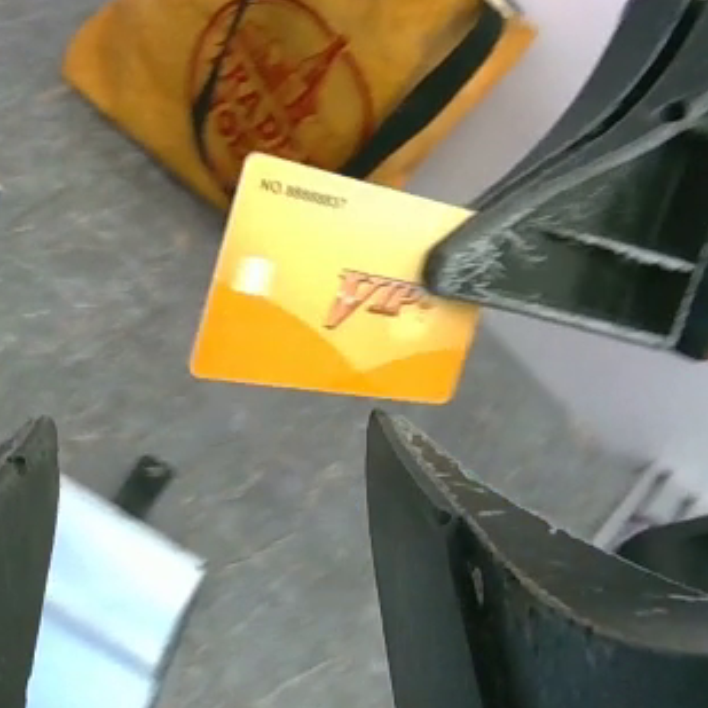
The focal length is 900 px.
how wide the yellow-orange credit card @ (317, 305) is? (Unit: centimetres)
5.2 cm
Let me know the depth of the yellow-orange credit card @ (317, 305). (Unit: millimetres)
220 mm
